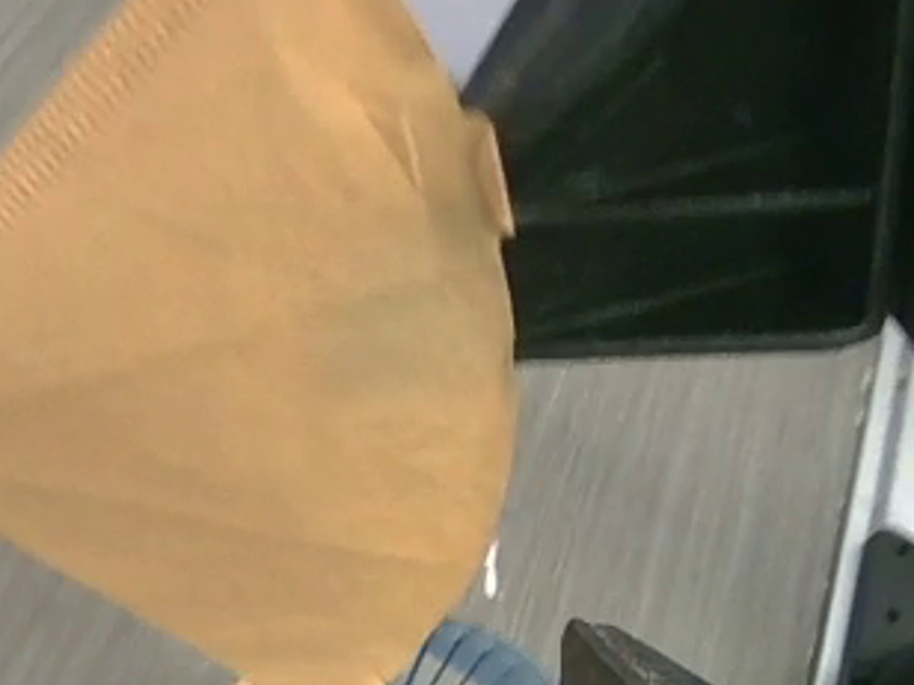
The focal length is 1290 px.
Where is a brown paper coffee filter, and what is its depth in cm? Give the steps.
Location: (176, 360)
Edges: (24, 125), (497, 521)
Apparent span = √((497 - 24)² + (521 - 125)²) = 617 px
Physical span ≈ 9.2 cm
Distance from the camera = focal length · physical span / apparent span = 1290 · 9.2 / 617 = 19.2 cm
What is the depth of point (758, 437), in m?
0.64
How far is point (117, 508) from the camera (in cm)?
20.7
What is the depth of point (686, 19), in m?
0.16
